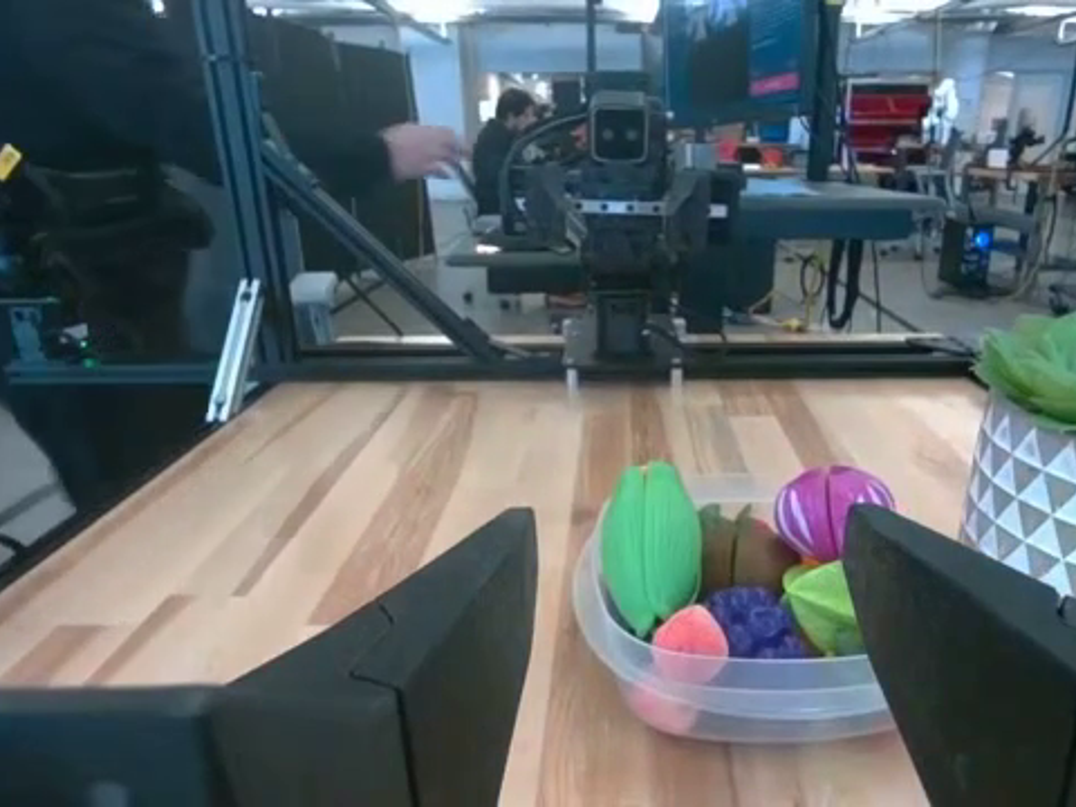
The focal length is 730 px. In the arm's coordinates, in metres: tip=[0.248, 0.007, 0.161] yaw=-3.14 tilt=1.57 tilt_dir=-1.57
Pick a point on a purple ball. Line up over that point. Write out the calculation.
Purple ball: pixel (823, 492)
Going straight down, the gripper lands: below the image
Gap right in the image ≈ 0.087 m
Gap up in the image ≈ 0.209 m
Image right, in the arm's axes = (cos(yaw), sin(yaw)) = (cos(-3.14), sin(-3.14)) = (-1.000, -0.002)
Image up, in the arm's axes = (-sin(yaw), cos(yaw)) = (0.002, -1.000)
Move = gap right × image right + gap up × image up = 0.087 × (-1.000, -0.002) + 0.209 × (0.002, -1.000) = (-0.087, -0.209) m
Goal = tip + move = (0.248, 0.007) + (-0.087, -0.209) = (0.161, -0.202) m
Distance to move = √((-0.087)² + (-0.209)²) = 0.226 m
Lined up already (within 0.02 m)? 0.226 ≥ 0.02, so no
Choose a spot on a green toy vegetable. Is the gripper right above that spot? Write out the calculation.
Green toy vegetable: pixel (653, 523)
Going straight down, the gripper lands: below the image
Gap right in the image ≈ 0.009 m
Gap up in the image ≈ 0.206 m
Image right, in the arm's axes = (cos(yaw), sin(yaw)) = (cos(-3.14), sin(-3.14)) = (-1.000, -0.002)
Image up, in the arm's axes = (-sin(yaw), cos(yaw)) = (0.002, -1.000)
Move = gap right × image right + gap up × image up = 0.009 × (-1.000, -0.002) + 0.206 × (0.002, -1.000) = (-0.009, -0.206) m
Goal = tip + move = (0.248, 0.007) + (-0.009, -0.206) = (0.239, -0.199) m
Distance to move = √((-0.009)² + (-0.206)²) = 0.206 m
Lined up (within 0.02 m)? 0.206 ≥ 0.02, so no
